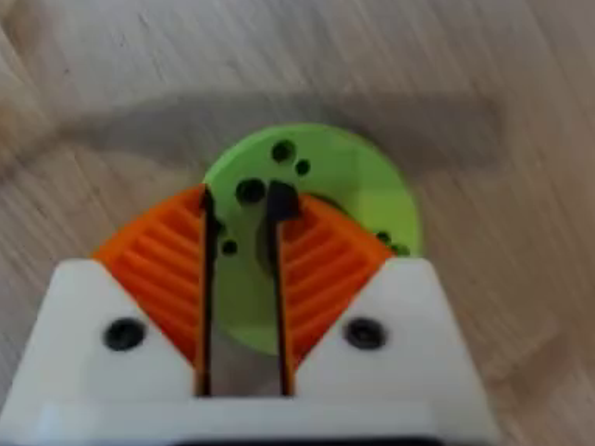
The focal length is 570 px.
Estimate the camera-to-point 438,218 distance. 0.245 m
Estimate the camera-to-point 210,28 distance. 0.218 m
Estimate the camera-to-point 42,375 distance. 0.127 m
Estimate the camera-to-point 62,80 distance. 0.209 m
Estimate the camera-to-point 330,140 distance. 0.214 m
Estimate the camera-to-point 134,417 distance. 0.109 m
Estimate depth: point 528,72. 0.245 m
